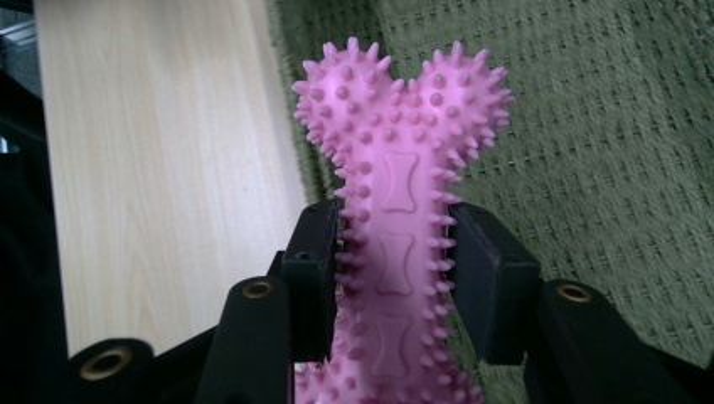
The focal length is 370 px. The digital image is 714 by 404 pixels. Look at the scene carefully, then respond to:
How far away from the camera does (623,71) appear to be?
25.2 cm

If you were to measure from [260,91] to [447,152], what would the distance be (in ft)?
0.825

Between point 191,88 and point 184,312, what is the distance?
0.605ft

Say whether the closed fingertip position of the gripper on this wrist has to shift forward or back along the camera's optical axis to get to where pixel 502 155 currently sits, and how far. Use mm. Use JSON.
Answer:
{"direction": "forward", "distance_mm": 143}

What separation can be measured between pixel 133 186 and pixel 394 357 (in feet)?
0.989

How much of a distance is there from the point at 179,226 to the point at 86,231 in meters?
0.085

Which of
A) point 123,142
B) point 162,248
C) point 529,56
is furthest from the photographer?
point 123,142

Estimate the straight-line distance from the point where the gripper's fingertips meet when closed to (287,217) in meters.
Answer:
0.176

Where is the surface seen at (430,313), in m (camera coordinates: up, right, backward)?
(-0.023, 0.016, -0.077)

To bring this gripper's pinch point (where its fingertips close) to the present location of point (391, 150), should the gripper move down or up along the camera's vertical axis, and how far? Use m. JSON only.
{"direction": "up", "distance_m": 0.020}

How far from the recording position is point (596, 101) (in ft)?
0.826

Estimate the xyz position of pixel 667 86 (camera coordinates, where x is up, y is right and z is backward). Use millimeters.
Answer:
(79, 212, -246)

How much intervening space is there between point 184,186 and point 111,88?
121 millimetres

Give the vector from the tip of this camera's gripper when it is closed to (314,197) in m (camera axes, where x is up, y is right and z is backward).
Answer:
(0.010, -0.026, -0.038)

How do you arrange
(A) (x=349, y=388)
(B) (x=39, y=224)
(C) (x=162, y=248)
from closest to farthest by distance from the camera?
(A) (x=349, y=388) < (C) (x=162, y=248) < (B) (x=39, y=224)

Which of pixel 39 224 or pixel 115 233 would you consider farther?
pixel 39 224

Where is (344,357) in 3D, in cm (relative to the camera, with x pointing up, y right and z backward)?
(-3.4, -0.2, -7.9)

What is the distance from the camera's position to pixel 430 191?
0.080m

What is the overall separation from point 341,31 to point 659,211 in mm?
259

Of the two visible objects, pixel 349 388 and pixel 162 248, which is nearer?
pixel 349 388

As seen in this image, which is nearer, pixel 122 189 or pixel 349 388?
pixel 349 388

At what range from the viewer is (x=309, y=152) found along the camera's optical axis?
15.5 centimetres

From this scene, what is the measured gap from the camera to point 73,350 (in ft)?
0.940

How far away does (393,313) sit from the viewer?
3.07 inches

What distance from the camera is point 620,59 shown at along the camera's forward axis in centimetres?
25.5

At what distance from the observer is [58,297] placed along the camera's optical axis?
360 millimetres

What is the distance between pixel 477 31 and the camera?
27.4cm
